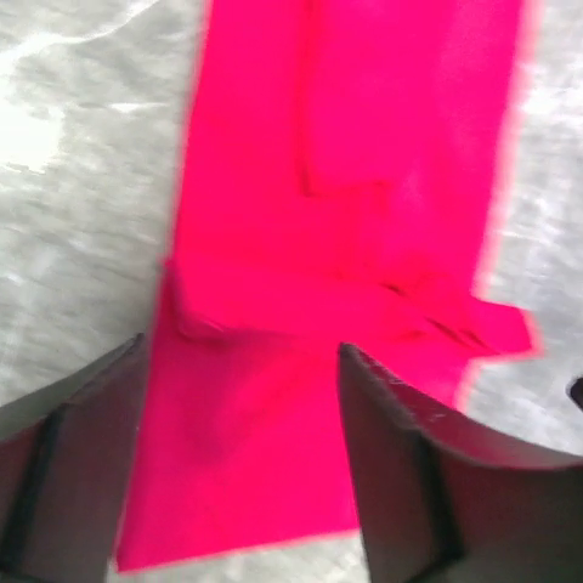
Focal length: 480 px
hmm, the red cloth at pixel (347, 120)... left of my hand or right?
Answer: Right.
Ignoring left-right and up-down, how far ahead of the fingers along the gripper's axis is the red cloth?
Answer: 15.0 centimetres.
